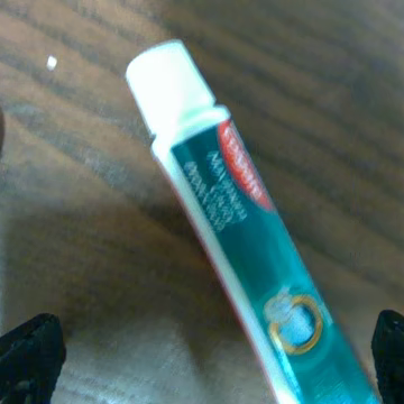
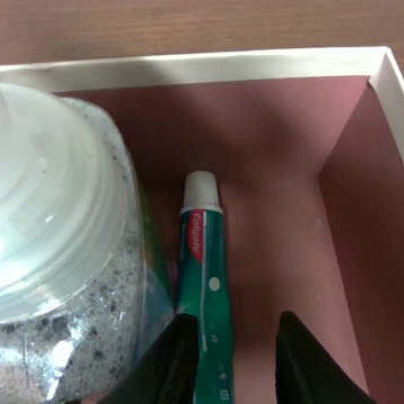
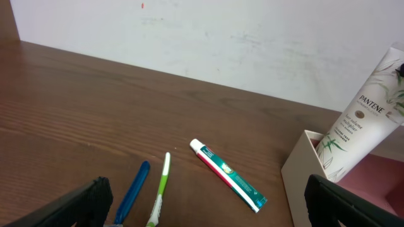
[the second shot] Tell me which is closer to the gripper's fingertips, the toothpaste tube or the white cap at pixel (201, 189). the toothpaste tube
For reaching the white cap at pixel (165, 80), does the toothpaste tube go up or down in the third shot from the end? up
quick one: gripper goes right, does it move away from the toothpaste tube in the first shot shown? no
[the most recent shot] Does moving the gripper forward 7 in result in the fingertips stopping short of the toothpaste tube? no
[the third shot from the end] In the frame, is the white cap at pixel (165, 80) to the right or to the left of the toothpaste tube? left
